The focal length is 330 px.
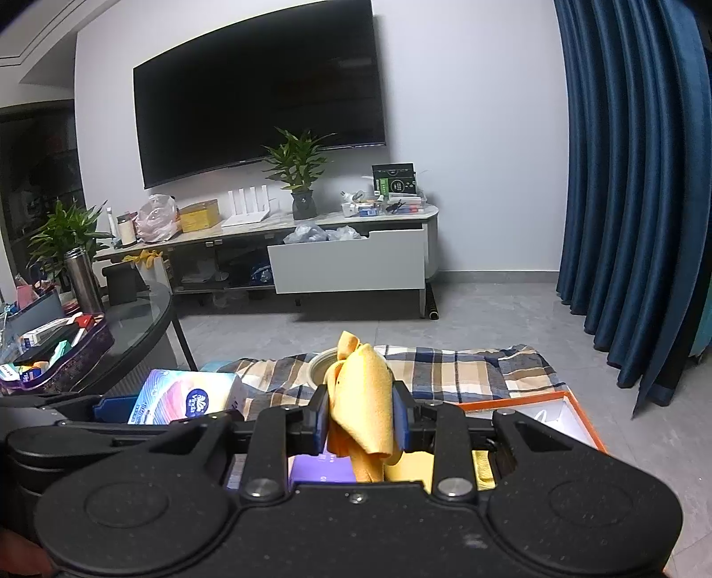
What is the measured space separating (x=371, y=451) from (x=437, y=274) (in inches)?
68.01

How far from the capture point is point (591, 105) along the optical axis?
0.90 m

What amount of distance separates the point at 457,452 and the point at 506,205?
5.615 ft

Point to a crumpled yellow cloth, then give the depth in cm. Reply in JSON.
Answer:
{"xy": [363, 409], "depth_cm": 11.5}

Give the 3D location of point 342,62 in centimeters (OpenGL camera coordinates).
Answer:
(-7.9, 115.8, -122.5)

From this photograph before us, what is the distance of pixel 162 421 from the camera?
16.5 cm

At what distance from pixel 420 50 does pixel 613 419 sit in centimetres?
172.7

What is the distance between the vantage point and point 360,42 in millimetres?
1165

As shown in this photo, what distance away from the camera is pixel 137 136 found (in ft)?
4.71

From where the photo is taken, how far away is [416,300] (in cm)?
159.7

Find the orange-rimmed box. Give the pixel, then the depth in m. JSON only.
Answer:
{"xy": [574, 423], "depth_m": 0.312}

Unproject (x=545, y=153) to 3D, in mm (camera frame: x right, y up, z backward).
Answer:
(940, 788, -1332)

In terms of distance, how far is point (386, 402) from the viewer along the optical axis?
0.12m

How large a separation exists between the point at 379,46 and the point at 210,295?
5.331 ft

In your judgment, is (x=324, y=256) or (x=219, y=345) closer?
(x=324, y=256)

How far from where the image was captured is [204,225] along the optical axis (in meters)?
1.54

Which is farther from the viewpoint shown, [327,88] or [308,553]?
[327,88]

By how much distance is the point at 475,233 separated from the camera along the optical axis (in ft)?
5.30
